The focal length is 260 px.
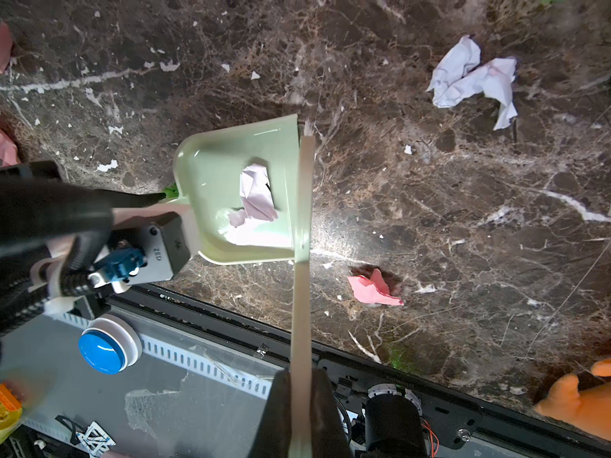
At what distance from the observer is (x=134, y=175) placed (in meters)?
0.291

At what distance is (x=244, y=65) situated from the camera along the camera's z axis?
232 millimetres

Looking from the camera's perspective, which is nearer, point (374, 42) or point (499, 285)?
point (374, 42)

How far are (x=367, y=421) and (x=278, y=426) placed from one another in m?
0.291

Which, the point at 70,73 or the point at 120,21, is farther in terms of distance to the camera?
the point at 70,73

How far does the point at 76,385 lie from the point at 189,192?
0.488 metres

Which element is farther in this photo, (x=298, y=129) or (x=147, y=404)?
(x=147, y=404)

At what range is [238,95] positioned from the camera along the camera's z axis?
0.242m

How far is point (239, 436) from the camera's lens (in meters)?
0.413

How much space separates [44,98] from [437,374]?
533 millimetres

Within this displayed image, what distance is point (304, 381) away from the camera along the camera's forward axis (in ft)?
0.257

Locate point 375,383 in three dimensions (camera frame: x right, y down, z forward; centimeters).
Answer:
(8.5, 17.6, 31.1)

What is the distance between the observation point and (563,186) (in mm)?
218

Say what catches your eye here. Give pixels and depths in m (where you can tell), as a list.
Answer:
- white paper scrap (255, 190): 0.253 m
- brush (301, 237)

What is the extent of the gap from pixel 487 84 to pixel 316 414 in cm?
22.3

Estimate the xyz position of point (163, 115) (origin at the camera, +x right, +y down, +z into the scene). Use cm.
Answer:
(-14.5, -10.8, 26.2)

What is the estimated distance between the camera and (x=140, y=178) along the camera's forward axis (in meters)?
0.291

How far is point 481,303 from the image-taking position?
263 mm
